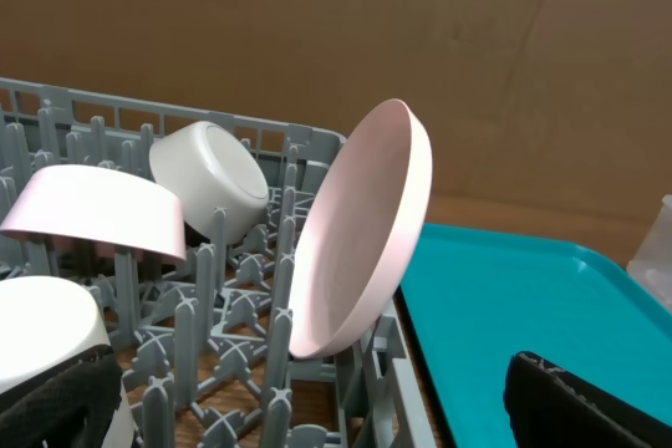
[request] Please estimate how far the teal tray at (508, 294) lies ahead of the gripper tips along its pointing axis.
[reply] 28.7 centimetres
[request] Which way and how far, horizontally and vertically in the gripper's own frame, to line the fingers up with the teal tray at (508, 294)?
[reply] 20.8 centimetres right / 18.6 centimetres down
